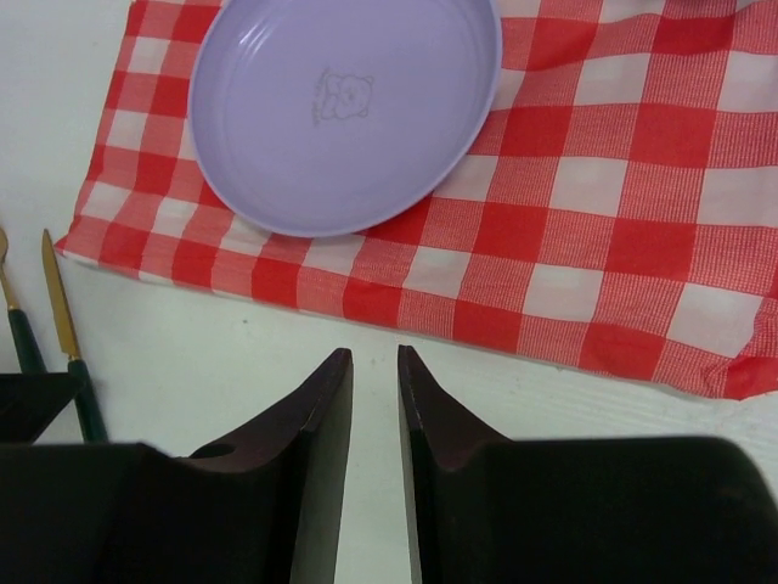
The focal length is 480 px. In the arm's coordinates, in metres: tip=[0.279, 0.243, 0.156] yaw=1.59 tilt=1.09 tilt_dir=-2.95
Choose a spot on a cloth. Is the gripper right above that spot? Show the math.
Cloth: at (598, 237)
Going straight down, the gripper lands at: (455, 371)
Error right in the image ≈ 0.077 m
Error up in the image ≈ 0.061 m
Image right, in the arm's axes = (cos(yaw), sin(yaw)) = (cos(1.59), sin(1.59)) = (-0.019, 1.000)
Image up, in the arm's axes = (-sin(yaw), cos(yaw)) = (-1.000, -0.019)
Move = error right × image right + error up × image up = 0.077 × (-0.019, 1.000) + 0.061 × (-1.000, -0.019) = (-0.062, 0.076) m
New position = tip + move = (0.279, 0.243) + (-0.062, 0.076) = (0.217, 0.319) m
Distance to move = √((-0.062)² + 0.076²) = 0.098 m
Lined up (within 0.02 m)? 0.098 ≥ 0.02, so no
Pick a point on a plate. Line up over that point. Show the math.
Plate: at (336, 110)
Going straight down, the gripper lands at: (455, 371)
Error right in the image ≈ -0.066 m
Error up in the image ≈ 0.162 m
Image right, in the arm's axes = (cos(yaw), sin(yaw)) = (cos(1.59), sin(1.59)) = (-0.019, 1.000)
Image up, in the arm's axes = (-sin(yaw), cos(yaw)) = (-1.000, -0.019)
Move = error right × image right + error up × image up = -0.066 × (-0.019, 1.000) + 0.162 × (-1.000, -0.019) = (-0.161, -0.069) m
New position = tip + move = (0.279, 0.243) + (-0.161, -0.069) = (0.118, 0.174) m
Distance to move = √((-0.161)² + (-0.069)²) = 0.175 m
Lined up before the move (within 0.02 m)? 0.175 ≥ 0.02, so no
